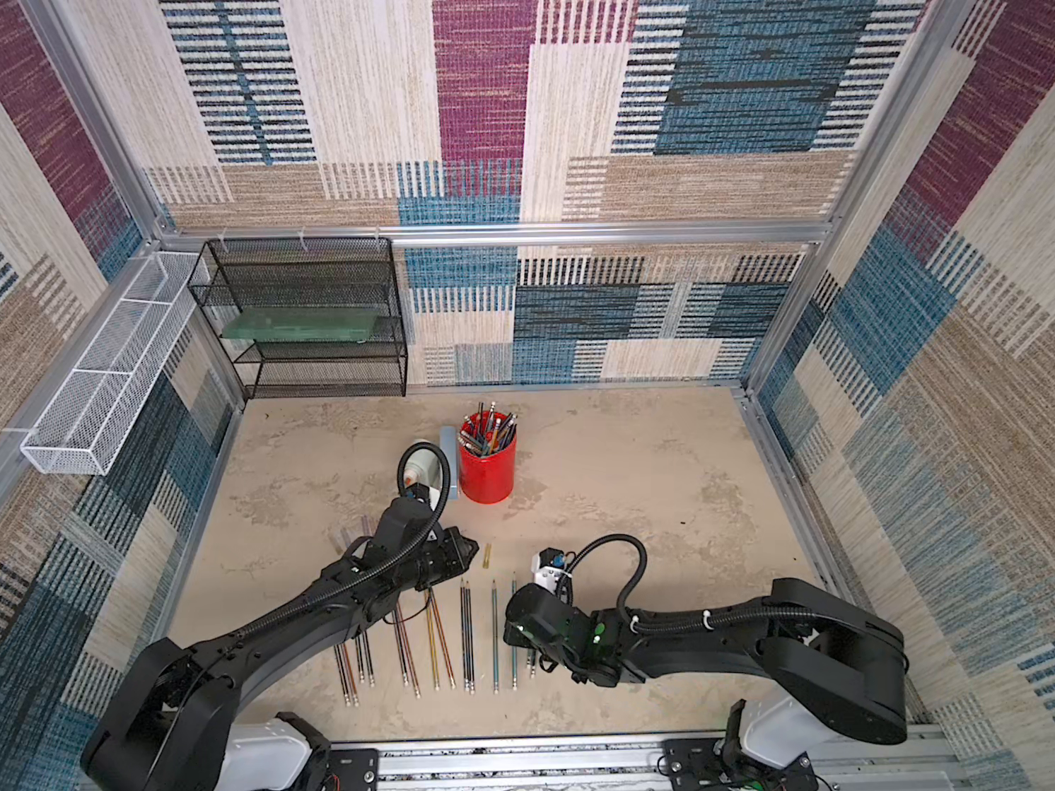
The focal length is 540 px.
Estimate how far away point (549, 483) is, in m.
1.066
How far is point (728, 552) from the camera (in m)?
0.969
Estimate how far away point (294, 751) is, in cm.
61.5
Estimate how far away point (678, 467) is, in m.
1.098
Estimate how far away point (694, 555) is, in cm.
96.9
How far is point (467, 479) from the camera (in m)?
1.011
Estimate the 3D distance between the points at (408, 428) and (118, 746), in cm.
79.9
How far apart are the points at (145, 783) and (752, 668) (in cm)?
51.6
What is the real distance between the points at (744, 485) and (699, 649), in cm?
62.6
